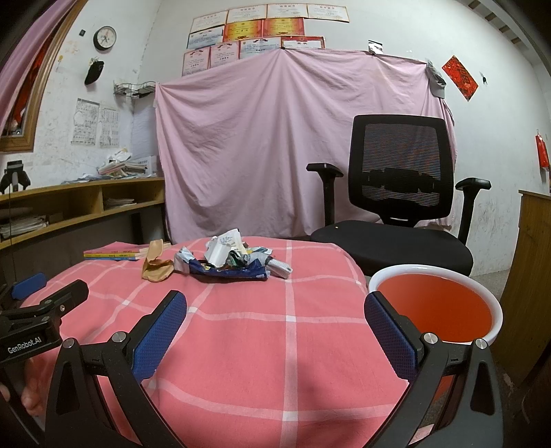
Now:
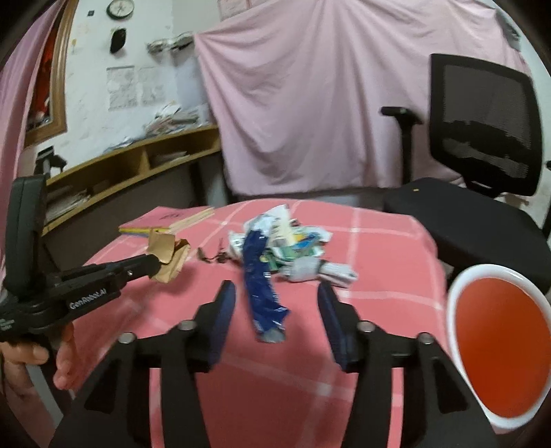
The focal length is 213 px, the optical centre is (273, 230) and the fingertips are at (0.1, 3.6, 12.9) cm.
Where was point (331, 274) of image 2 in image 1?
[275, 266]
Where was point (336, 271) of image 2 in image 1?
[279, 265]
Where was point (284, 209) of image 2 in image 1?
[237, 231]
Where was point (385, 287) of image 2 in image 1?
[315, 273]
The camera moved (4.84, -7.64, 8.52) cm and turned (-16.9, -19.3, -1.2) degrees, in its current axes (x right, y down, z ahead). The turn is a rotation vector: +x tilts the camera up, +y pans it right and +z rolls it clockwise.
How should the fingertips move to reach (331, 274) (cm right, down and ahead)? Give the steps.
In image 1: (275, 266)
Lens distortion: small
With the camera's turn undone = (275, 266) rotated by (16.9, 19.3, 1.2) degrees = (350, 203)
Parallax in y = 203 − 274 = -71 px
Pixels from centre = 203 − 230 = -27 px
Depth = (focal length × move down − pixels from centre × move ahead) / parallax = (213 × (-7.64) − (-27) × 8.52) / (-71) = (-1627.32 − (-230.04)) / (-71) = -1397.28 / (-71) = 19.7 cm
Right of the camera ≈ 5.6 cm
Down from the camera ≈ 4.3 cm
From the fingertips = (right, down, depth) − fingertips = (5.6, 4.3, 19.7) − (0.1, 3.6, 12.9) = (5.5, 0.7, 6.8) cm
If I closed now, would that point be between the fingertips? no
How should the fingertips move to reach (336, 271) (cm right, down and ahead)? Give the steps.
In image 1: (279, 265)
Lens distortion: small
With the camera's turn undone = (279, 265) rotated by (16.9, 19.3, 1.2) degrees = (355, 202)
Parallax in y = 202 − 271 = -69 px
Pixels from centre = 202 − 230 = -28 px
Depth = (focal length × move down − pixels from centre × move ahead) / parallax = (213 × (-7.64) − (-28) × 8.52) / (-69) = (-1627.32 − (-238.56)) / (-69) = -1388.76 / (-69) = 20.1 cm
Right of the camera ≈ 6.3 cm
Down from the camera ≈ 4.1 cm
From the fingertips = (right, down, depth) − fingertips = (6.3, 4.1, 20.1) − (0.1, 3.6, 12.9) = (6.2, 0.5, 7.2) cm
If I closed now, would that point be between the fingertips? no
